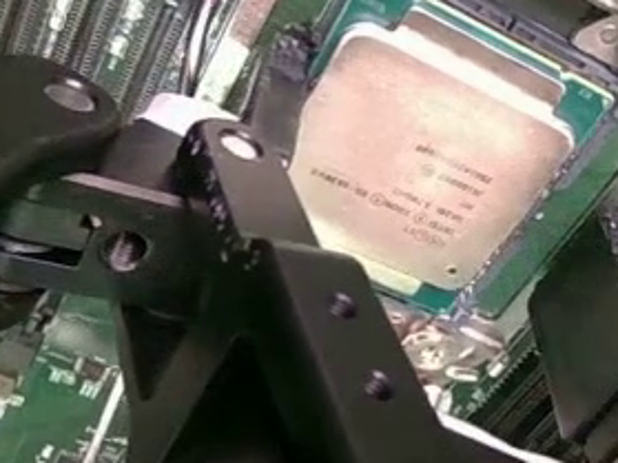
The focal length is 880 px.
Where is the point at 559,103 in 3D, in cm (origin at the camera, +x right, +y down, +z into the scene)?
(4.0, -2.1, 13.8)

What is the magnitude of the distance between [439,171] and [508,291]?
0.034m

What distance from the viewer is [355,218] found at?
0.152 metres

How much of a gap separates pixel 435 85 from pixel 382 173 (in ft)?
0.060

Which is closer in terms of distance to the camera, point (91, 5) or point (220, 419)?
point (220, 419)

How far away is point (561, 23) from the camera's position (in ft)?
0.443

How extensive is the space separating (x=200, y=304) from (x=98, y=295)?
1.3 centimetres

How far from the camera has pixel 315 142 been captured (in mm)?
144

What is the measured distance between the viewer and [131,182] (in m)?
0.107

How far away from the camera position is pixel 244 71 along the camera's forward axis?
143 millimetres

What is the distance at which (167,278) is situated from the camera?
0.108 metres

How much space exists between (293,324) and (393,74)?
0.215 feet

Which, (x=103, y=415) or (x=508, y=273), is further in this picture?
(x=103, y=415)

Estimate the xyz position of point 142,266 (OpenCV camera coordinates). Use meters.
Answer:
(-0.020, 0.004, 0.106)

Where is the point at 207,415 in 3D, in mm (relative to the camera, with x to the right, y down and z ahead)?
(-11, 19, 94)

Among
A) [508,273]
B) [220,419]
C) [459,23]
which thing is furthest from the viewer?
[508,273]

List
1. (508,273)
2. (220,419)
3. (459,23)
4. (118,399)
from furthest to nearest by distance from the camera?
(118,399) → (508,273) → (459,23) → (220,419)

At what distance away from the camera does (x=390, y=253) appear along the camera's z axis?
156mm

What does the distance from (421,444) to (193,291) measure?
4.4 cm

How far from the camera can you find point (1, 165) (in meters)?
0.090

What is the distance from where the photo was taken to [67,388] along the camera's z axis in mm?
193

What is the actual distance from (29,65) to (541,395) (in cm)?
12.1

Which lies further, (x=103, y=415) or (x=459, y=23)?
(x=103, y=415)
